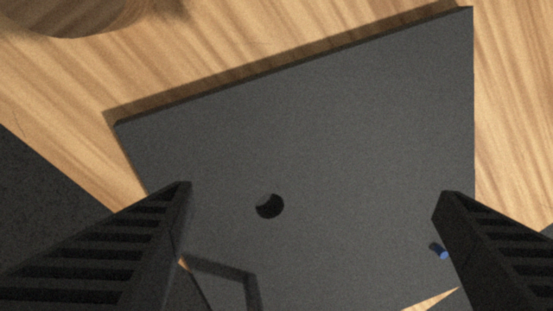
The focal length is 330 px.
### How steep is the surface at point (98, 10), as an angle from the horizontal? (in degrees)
0 degrees

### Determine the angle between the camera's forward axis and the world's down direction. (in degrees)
26 degrees

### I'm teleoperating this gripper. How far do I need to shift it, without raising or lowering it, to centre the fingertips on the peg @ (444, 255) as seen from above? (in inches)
7 inches

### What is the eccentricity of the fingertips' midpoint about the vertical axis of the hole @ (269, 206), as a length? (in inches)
2 inches

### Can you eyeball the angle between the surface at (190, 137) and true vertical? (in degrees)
90 degrees

